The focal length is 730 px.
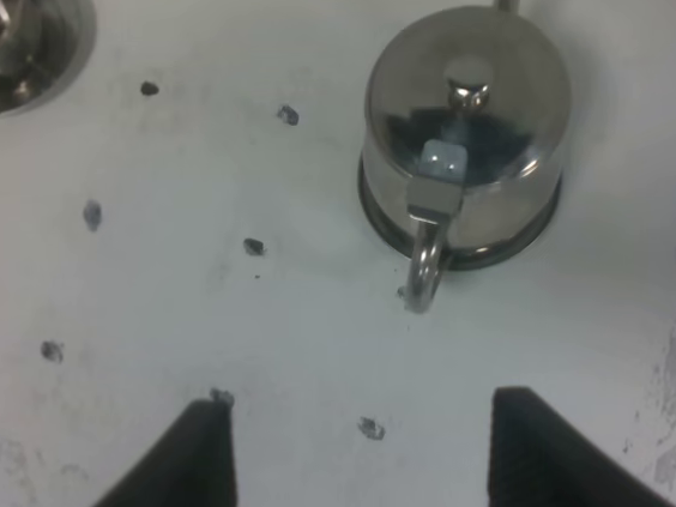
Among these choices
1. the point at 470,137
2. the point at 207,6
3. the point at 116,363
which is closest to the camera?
the point at 470,137

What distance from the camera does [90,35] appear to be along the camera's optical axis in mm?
397

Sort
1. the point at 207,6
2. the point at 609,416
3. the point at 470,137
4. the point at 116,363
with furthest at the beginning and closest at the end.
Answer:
the point at 207,6 → the point at 116,363 → the point at 609,416 → the point at 470,137

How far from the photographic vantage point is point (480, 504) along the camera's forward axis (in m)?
0.313

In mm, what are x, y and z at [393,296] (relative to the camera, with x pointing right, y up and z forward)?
(26, -20, 340)

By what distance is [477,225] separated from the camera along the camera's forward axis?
28.8 cm

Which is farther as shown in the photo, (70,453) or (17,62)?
(17,62)

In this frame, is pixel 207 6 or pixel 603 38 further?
pixel 207 6

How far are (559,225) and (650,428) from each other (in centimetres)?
9.5

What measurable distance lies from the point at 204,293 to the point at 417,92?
15.1 cm

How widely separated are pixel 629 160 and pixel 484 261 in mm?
85

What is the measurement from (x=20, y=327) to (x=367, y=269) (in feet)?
0.564

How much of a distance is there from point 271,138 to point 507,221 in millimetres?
134

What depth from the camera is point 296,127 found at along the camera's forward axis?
368 millimetres

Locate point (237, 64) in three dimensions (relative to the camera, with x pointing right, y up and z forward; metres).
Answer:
(-0.052, 0.099, 0.382)

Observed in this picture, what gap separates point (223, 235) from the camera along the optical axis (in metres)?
0.358

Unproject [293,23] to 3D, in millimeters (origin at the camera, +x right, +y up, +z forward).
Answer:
(-24, 121, 384)

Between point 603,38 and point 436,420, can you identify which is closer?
point 436,420

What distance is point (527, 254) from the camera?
0.337 m

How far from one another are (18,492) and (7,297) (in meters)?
0.093

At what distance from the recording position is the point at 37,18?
1.255 feet

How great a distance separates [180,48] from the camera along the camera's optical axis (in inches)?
15.28

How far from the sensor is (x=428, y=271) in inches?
10.64
